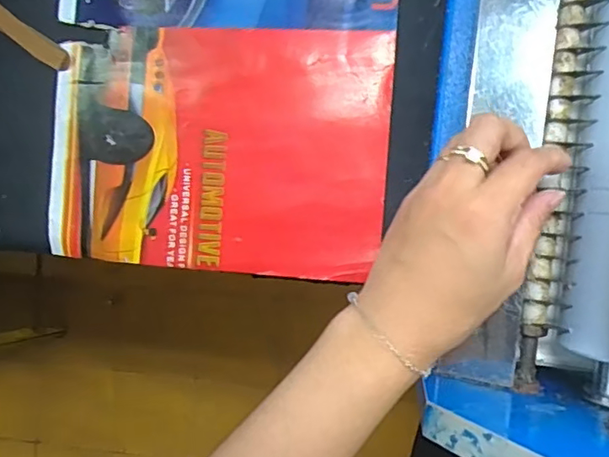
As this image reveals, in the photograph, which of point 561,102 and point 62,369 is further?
point 62,369

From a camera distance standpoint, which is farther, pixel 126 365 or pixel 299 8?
pixel 126 365

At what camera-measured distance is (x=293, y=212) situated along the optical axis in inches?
18.27

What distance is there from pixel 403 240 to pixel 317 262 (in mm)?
184

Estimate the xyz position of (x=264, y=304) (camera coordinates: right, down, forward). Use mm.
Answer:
(-94, 176, 1289)

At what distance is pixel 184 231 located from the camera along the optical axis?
1.552ft

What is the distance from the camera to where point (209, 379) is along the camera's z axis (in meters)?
1.27

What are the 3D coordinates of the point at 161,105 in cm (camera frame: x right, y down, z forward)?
(-12.1, -10.4, 47.3)

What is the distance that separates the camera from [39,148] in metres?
0.49

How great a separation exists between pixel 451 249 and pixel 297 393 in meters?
0.10

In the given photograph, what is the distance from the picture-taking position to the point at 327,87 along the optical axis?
454mm

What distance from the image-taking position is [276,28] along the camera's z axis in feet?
1.50

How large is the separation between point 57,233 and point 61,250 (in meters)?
0.01

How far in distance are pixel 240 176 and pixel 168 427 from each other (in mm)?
991

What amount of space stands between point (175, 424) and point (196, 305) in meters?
0.28

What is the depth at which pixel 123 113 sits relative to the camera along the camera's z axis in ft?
1.57

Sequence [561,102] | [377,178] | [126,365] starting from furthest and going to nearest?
[126,365]
[377,178]
[561,102]

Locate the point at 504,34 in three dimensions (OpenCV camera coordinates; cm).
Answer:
(12.1, -11.7, 33.6)

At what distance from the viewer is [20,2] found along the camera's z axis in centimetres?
49.1

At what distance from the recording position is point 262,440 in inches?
10.38

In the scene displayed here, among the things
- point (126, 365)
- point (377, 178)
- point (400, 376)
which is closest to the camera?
point (400, 376)

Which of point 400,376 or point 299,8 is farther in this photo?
point 299,8
